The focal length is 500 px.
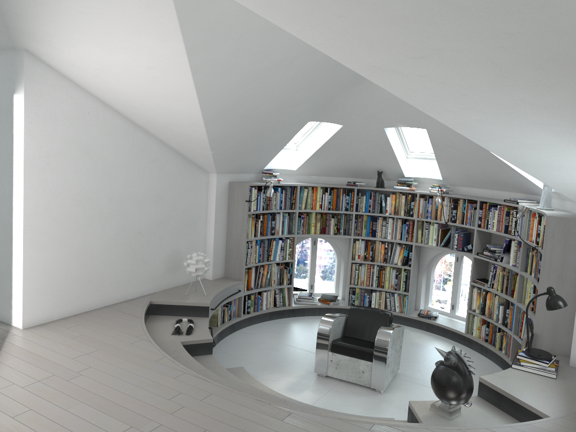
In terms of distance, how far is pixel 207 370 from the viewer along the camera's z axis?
4.49 m

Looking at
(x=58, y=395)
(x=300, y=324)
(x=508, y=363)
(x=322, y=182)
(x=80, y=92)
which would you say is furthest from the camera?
(x=322, y=182)

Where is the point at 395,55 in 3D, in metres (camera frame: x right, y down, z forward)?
(0.66, -0.89, 3.06)

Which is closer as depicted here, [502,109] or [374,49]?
[374,49]

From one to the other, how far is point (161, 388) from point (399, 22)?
9.99 feet

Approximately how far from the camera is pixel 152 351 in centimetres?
443

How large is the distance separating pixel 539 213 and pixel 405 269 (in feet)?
8.09

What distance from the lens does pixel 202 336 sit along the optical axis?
17.4 ft

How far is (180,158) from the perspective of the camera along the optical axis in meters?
6.32

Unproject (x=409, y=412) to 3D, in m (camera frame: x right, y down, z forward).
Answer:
(1.01, 1.75, 4.13)

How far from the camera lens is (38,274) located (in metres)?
4.83

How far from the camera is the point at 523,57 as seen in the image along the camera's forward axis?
2760mm

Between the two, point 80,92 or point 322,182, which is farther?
point 322,182

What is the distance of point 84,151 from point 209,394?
283cm

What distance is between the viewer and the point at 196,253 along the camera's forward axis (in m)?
6.09

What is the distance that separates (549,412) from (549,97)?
2.37 m

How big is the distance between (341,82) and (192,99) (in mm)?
1854

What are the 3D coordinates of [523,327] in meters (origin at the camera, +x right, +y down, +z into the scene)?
(2.73, 1.46, 5.76)

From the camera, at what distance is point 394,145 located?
23.4 ft

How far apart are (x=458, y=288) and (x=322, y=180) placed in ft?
41.6

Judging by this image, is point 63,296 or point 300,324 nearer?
point 63,296

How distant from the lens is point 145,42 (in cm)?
377

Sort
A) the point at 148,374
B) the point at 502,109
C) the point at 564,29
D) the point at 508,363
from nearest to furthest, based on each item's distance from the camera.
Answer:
1. the point at 564,29
2. the point at 502,109
3. the point at 148,374
4. the point at 508,363
